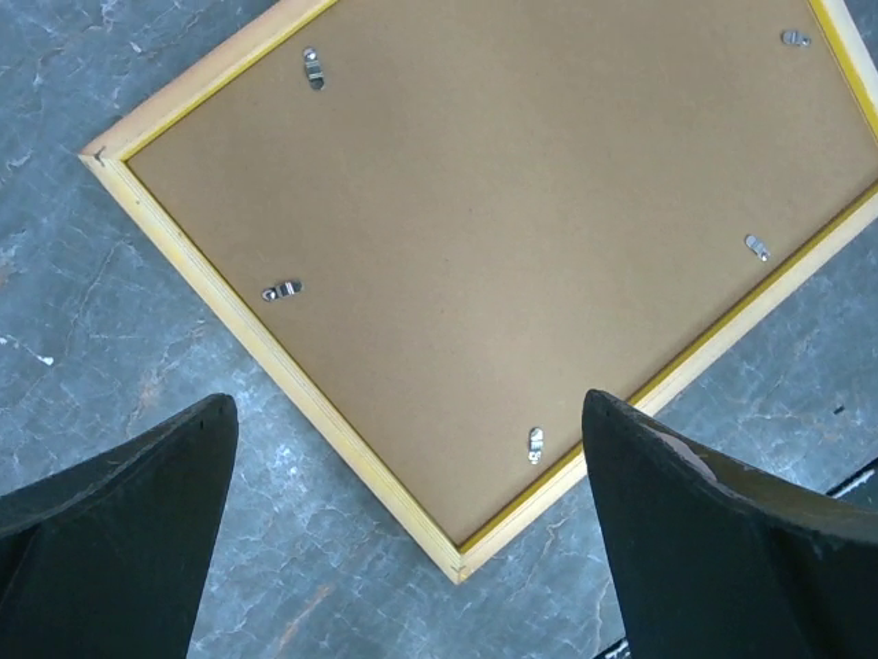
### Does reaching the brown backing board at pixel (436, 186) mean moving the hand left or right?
Right

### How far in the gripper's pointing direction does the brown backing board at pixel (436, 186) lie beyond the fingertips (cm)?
~21.2 centimeters

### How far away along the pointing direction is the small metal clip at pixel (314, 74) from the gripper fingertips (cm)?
~24.2 centimeters

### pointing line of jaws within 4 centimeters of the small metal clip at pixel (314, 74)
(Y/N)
N

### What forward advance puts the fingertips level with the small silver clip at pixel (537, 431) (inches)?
~4.5 inches

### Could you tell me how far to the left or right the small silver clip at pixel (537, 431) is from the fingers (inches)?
Right by 3.2 inches

